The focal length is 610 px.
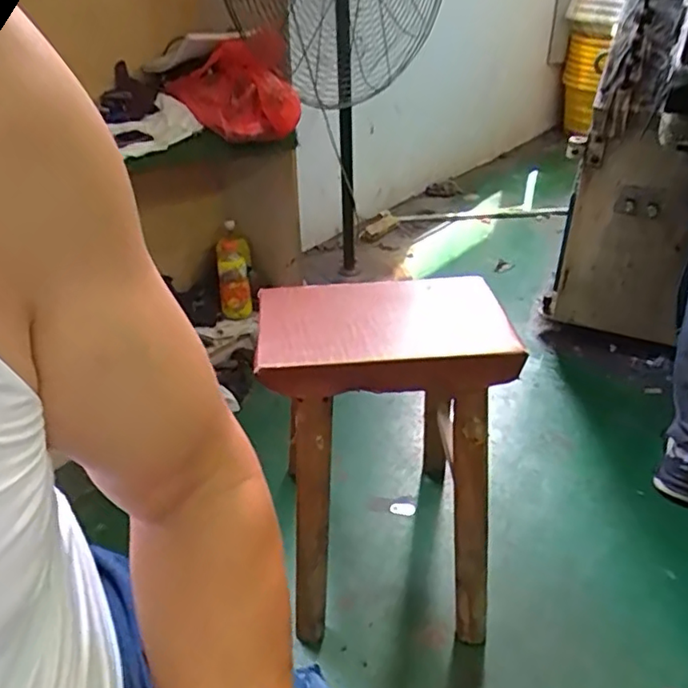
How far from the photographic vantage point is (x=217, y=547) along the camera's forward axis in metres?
0.338

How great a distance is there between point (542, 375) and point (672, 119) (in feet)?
2.298

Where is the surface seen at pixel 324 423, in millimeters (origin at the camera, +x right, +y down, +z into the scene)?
(-28, 112, 861)

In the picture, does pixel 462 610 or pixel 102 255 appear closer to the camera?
pixel 102 255

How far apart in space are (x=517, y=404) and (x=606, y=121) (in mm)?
715

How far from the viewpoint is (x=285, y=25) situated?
1.477m

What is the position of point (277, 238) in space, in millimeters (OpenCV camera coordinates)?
(-196, -311, 1789)

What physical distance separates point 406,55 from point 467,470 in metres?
1.429

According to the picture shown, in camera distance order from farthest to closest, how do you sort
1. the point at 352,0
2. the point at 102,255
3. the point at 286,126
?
the point at 352,0 > the point at 286,126 > the point at 102,255

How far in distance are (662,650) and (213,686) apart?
956mm

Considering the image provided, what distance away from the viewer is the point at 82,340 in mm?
243

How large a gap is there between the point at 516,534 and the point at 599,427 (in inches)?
16.47

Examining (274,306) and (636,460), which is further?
(636,460)

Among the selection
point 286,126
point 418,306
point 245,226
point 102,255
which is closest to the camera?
point 102,255

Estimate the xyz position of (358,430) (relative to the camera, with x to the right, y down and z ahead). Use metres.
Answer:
(0.032, 0.200, 1.408)

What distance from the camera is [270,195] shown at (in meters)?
1.713

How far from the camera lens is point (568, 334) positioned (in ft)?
5.692

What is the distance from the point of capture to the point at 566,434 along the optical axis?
1434 mm

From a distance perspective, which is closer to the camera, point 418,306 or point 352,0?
point 418,306

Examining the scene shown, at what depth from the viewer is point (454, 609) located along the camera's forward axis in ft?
3.448

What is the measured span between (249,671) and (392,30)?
186.0 centimetres

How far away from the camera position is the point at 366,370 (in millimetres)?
825

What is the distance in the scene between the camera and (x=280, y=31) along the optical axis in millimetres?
1466
